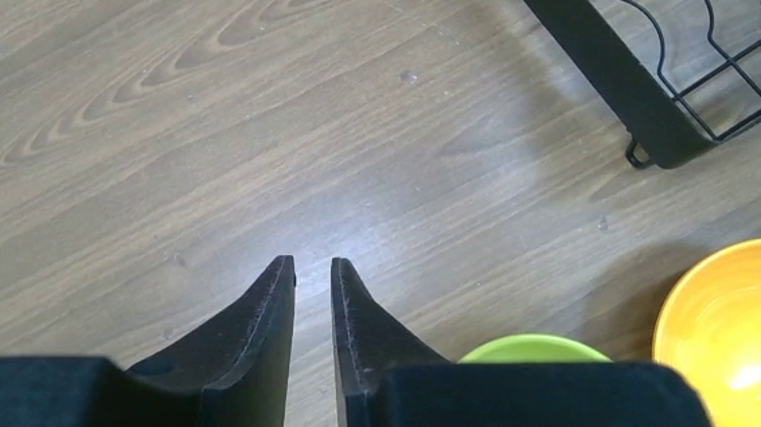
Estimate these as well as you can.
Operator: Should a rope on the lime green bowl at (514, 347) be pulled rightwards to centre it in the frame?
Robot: no
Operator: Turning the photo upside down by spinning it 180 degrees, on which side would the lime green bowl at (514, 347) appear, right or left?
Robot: left
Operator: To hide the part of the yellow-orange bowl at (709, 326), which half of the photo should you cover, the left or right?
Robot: right
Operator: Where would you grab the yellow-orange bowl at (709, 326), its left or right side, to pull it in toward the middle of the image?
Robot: left
